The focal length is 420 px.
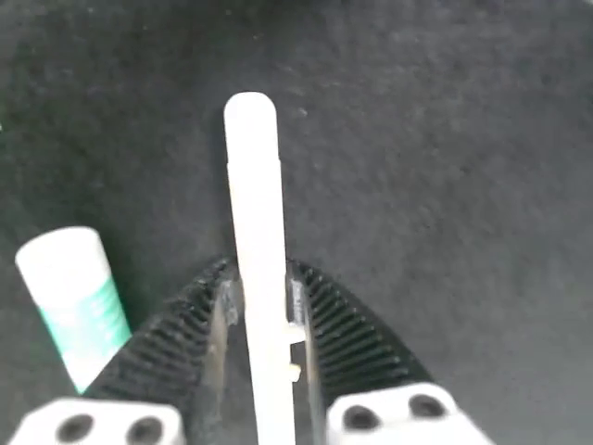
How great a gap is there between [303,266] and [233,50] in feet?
0.206

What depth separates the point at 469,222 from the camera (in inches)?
5.08

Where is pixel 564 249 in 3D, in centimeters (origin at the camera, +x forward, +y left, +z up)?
(13.5, -8.7, -1.0)

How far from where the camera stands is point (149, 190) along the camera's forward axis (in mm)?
120

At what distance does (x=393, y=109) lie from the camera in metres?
0.113

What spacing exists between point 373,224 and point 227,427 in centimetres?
10.3

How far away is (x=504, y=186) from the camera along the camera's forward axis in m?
0.124

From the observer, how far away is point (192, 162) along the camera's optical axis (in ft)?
0.384

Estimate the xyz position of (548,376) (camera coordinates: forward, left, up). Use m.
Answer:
(0.160, -0.098, -0.060)

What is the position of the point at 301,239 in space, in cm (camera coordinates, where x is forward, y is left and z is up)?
(12.9, -0.3, -0.7)

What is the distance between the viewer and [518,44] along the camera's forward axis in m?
0.107

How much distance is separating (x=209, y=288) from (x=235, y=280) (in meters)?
0.010

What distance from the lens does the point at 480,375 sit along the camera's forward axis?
0.519ft

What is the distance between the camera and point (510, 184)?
0.407 ft

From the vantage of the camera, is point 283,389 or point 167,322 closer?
point 167,322

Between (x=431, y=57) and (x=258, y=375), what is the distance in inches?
4.19

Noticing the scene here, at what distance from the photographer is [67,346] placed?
0.123 m

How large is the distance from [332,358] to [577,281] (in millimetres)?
99

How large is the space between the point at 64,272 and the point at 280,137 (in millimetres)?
68
